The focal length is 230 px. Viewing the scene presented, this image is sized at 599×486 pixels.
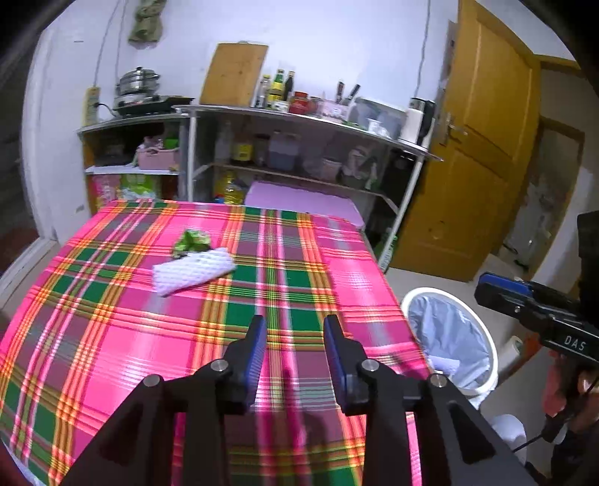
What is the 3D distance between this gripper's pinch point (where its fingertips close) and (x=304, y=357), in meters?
0.118

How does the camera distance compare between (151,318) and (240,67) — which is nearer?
(151,318)

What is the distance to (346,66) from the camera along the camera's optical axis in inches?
37.16

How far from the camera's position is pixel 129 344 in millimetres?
185

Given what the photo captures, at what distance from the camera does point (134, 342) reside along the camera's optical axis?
0.190 metres

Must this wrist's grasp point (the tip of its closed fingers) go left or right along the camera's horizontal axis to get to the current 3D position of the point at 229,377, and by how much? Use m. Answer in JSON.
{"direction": "left", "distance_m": 0.024}

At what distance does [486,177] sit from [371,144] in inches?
29.83

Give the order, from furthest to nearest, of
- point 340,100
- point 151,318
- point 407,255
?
1. point 407,255
2. point 340,100
3. point 151,318

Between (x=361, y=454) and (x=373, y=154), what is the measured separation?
1319mm

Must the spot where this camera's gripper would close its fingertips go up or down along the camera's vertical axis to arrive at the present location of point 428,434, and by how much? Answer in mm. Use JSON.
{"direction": "down", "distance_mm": 20}

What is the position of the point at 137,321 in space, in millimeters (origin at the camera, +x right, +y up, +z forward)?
(-183, -69, 211)

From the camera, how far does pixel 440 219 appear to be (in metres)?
1.137

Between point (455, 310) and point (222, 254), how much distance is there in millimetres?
469

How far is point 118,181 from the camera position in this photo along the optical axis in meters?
0.919

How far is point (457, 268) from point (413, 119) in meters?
1.080

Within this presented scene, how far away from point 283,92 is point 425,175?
883 mm

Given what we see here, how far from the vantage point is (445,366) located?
0.360 meters

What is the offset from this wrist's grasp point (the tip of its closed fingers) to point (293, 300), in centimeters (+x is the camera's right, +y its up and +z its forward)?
(-0.5, -1.5, 16.2)

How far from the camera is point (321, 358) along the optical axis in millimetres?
230

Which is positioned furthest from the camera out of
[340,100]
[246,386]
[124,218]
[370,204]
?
[370,204]

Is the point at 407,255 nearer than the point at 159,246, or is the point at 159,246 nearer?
the point at 159,246

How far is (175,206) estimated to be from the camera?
43.3 centimetres

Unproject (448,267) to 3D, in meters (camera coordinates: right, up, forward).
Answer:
(1.036, -0.044, 1.333)

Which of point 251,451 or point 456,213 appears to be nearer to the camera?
point 251,451

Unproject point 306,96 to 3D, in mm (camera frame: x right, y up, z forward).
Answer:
(53, 902, 1023)

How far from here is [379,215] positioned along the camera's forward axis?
1.319m

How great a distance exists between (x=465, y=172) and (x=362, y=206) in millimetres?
723
